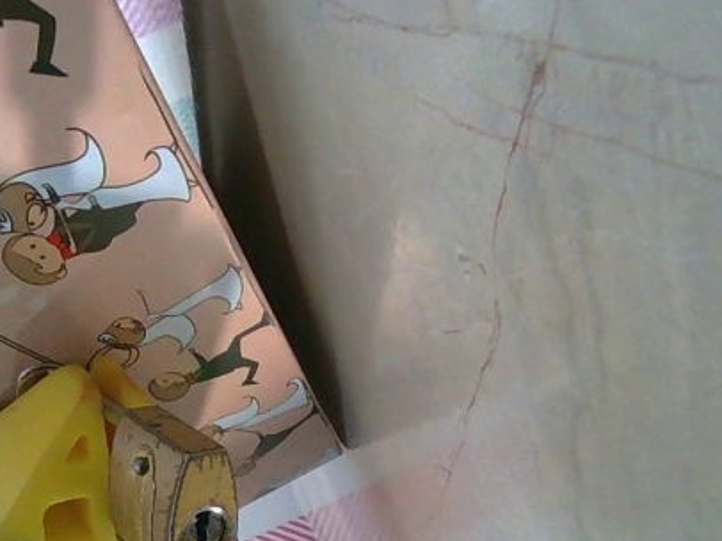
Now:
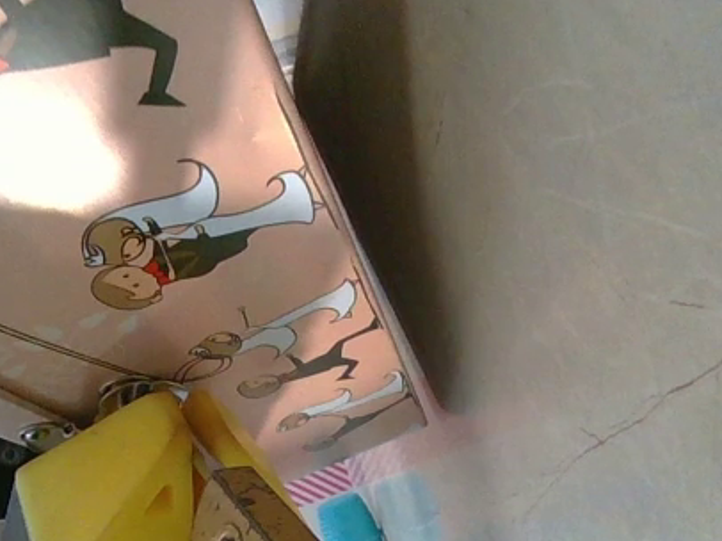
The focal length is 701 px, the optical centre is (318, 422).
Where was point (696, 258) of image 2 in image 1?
[444, 292]
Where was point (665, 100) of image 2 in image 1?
[394, 173]
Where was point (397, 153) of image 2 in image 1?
[283, 252]
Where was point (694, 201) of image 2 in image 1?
[429, 247]
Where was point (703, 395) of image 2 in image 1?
[482, 407]
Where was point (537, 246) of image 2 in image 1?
[371, 309]
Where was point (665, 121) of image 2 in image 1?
[399, 189]
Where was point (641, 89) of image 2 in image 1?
[381, 168]
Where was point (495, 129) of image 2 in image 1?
[324, 217]
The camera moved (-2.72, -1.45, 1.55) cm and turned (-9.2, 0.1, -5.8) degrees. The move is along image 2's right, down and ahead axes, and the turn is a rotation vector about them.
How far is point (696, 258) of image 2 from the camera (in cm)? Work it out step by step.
Match in image 1: (444, 292)
Lens distortion: small
Without the rotation = (444, 292) rotated by (9.2, -0.1, 5.8) degrees = (467, 185)
Parallax in x = 467 - 696 = -229 px
Pixels from centre = 467 - 318 = 149 px
Depth = (focal length × move right - pixels from centre × move ahead) / parallax = (701 × (-2.72) - 149 × 1.55) / (-229) = (-1906.72 - 230.95) / (-229) = -2137.67 / (-229) = 9.3 cm
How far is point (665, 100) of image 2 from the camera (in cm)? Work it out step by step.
Match in image 1: (394, 173)
Lens distortion: small
Without the rotation = (394, 173) rotated by (9.2, -0.1, 5.8) degrees = (431, 48)
Parallax in x = 431 - 665 = -234 px
Pixels from centre = 431 - 318 = 113 px
Depth = (focal length × move right - pixels from centre × move ahead) / parallax = (701 × (-2.72) - 113 × 1.55) / (-234) = (-1906.72 - 175.15) / (-234) = -2081.87 / (-234) = 8.9 cm
